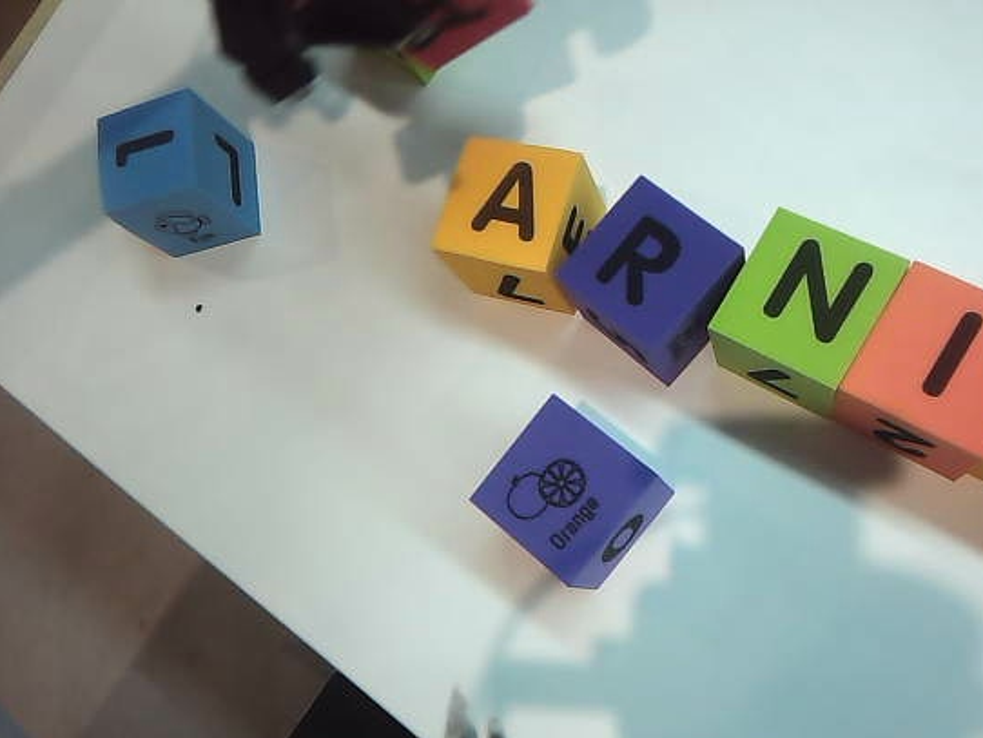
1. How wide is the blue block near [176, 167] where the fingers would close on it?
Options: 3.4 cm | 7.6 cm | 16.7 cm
7.6 cm
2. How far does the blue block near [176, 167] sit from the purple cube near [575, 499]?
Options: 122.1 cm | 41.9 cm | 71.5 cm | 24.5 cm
24.5 cm
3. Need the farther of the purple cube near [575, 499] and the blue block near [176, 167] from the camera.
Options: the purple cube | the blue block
the blue block
